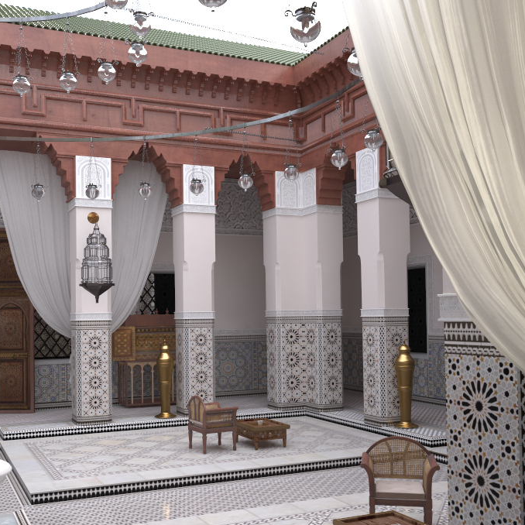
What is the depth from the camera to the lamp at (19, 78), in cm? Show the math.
Edges: (21, 22), (21, 96)
Actual size across the view ≈ 34.4 cm
Apparent size = 96 - 22 = 74 px
Focal length ≈ 690 px
Depth = focal length × actual size / apparent size = 690 × 34.4 / 74 = 320.8 cm
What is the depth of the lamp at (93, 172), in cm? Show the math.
Edges: (92, 136), (86, 196)
Actual size across the view ≈ 34.7 cm
Apparent size = √((92 - 86)² + (196 - 136)²) = 60 px
Depth = focal length × actual size / apparent size = 690 × 34.7 / 60 = 399.1 cm
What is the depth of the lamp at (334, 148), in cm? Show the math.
Edges: (337, 93), (346, 164)
Actual size across the view ≈ 33.0 cm
Apparent size = √((346 - 337)² + (164 - 93)²) = 72 px
Depth = focal length × actual size / apparent size = 690 × 33.0 / 72 = 316.2 cm
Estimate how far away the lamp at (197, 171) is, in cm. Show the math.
Edges: (195, 136), (195, 196)
Actual size across the view ≈ 34.0 cm
Apparent size = 196 - 136 = 60 px
Depth = focal length × actual size / apparent size = 690 × 34.0 / 60 = 391.0 cm
